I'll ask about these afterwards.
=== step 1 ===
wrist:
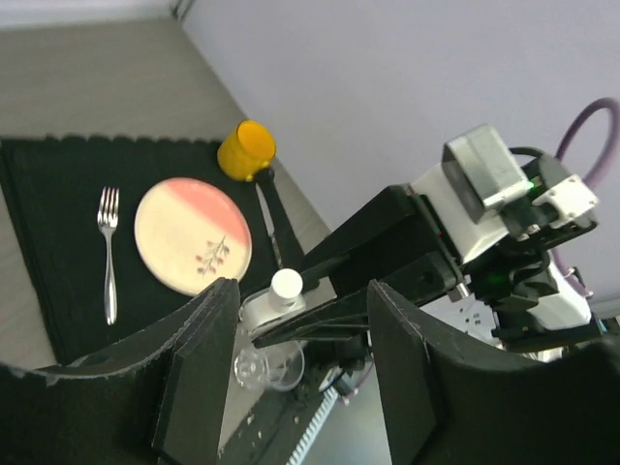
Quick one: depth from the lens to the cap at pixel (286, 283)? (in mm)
202 mm

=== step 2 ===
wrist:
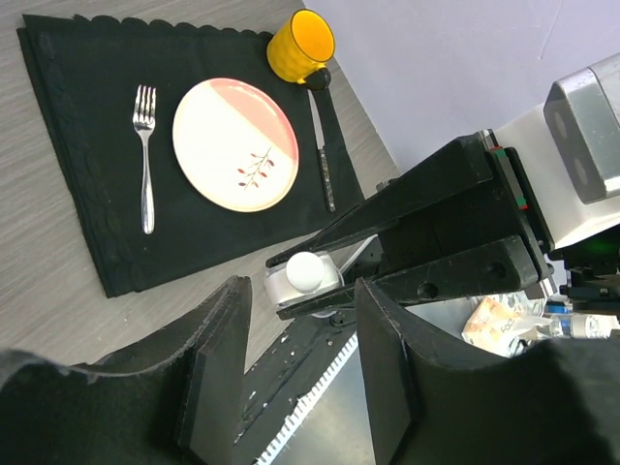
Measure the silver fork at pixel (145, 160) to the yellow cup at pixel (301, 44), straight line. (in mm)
307 mm

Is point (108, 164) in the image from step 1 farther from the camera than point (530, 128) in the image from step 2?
Yes

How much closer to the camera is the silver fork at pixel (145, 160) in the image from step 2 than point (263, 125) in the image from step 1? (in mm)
411 mm

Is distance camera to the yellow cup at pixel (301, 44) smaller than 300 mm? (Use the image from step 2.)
No

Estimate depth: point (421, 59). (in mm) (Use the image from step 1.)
681 mm

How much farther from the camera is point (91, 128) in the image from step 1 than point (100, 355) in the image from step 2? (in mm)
158 mm

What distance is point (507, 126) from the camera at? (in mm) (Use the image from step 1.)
665 mm

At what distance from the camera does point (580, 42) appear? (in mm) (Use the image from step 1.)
565 mm

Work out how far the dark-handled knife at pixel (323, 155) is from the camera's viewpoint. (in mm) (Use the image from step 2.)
686 mm

